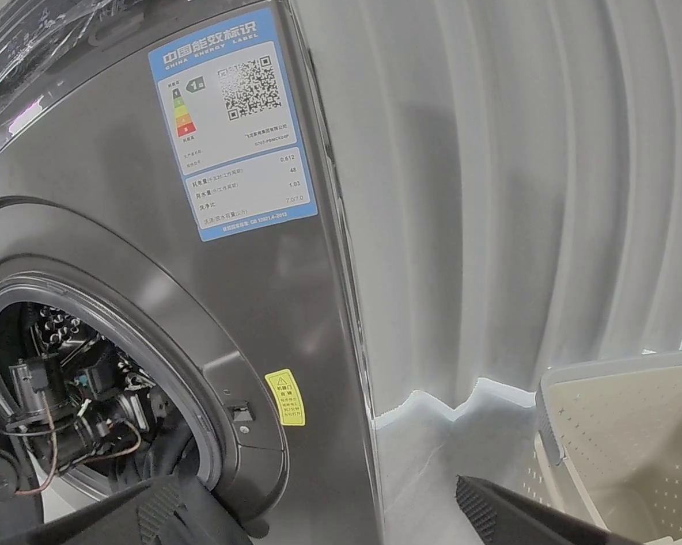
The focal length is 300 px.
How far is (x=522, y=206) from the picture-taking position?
0.58 m

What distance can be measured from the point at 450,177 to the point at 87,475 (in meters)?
0.78

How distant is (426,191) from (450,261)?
14.7cm

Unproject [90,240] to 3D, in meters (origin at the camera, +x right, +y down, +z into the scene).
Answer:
(-0.164, -0.028, 0.161)

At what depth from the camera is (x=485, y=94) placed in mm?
520

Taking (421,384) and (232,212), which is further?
(421,384)

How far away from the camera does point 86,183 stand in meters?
0.14

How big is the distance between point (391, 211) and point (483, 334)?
1.247 ft

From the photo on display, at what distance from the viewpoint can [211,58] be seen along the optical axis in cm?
12.8

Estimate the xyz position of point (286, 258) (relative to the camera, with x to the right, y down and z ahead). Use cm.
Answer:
(-3.0, -0.8, 16.5)

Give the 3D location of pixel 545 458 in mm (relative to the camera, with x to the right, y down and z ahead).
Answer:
(245, 201, 268)

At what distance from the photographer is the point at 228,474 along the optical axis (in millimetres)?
245

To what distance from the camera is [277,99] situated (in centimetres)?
13.7

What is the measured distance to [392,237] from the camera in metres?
0.61

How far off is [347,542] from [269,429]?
237mm

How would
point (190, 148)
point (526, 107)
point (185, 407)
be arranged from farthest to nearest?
point (526, 107) > point (185, 407) > point (190, 148)

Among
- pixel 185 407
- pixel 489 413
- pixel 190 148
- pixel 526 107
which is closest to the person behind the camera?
pixel 190 148

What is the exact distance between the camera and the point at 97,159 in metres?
0.14

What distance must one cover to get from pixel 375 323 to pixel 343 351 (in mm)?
478

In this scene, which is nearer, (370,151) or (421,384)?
(370,151)

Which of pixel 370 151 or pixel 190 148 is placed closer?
pixel 190 148

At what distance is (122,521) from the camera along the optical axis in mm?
48

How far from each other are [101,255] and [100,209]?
0.03 metres
